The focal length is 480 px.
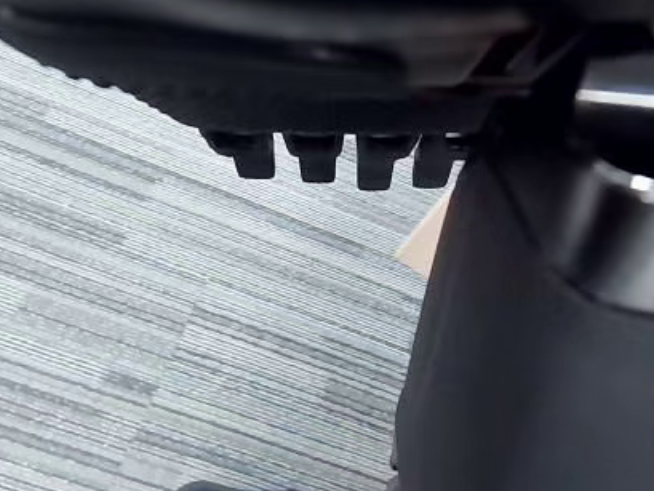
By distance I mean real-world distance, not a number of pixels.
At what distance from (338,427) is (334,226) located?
0.729 ft

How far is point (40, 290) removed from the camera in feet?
1.596

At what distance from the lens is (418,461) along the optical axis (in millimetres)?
71

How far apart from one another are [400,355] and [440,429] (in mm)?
474

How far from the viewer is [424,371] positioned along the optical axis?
73 millimetres

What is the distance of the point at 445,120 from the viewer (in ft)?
0.208

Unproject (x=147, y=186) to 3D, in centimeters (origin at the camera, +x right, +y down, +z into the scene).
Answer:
(-19.7, -6.6, 54.0)

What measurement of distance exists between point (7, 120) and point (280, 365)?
0.397 m

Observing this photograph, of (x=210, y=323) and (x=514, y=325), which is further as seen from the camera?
(x=210, y=323)

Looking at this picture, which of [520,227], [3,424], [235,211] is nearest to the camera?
[520,227]

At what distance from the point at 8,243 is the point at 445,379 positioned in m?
0.546

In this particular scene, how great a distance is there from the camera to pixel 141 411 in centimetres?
46.5

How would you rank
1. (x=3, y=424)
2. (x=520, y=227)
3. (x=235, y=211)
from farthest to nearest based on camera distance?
(x=235, y=211), (x=3, y=424), (x=520, y=227)

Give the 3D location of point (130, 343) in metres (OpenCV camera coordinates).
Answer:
(-0.193, 0.096, 0.484)

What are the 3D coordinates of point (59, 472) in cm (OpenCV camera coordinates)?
(-23.6, 20.1, 44.0)

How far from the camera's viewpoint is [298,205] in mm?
564

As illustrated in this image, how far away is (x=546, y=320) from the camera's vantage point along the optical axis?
0.046 m

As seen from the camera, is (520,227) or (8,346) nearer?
(520,227)

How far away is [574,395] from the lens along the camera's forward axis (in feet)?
0.152

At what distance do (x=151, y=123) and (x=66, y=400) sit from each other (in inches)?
12.06

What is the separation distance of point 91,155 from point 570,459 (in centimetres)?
58.0

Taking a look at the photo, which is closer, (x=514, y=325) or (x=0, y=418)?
(x=514, y=325)

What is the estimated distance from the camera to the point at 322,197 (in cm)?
57.4
